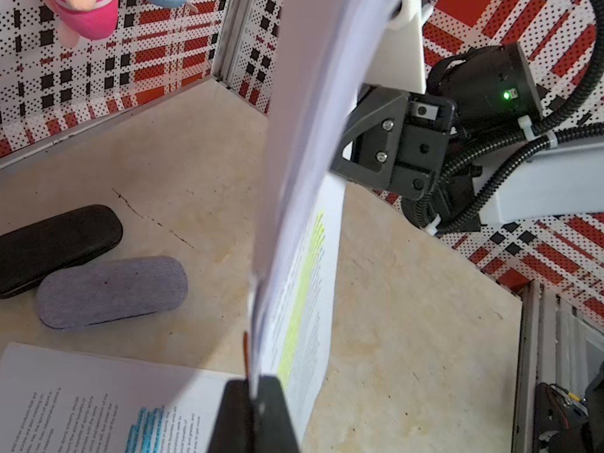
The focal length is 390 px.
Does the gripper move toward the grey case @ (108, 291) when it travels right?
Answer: no
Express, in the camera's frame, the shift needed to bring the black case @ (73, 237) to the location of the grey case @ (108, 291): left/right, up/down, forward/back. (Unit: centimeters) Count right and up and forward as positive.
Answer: +5, -5, -4
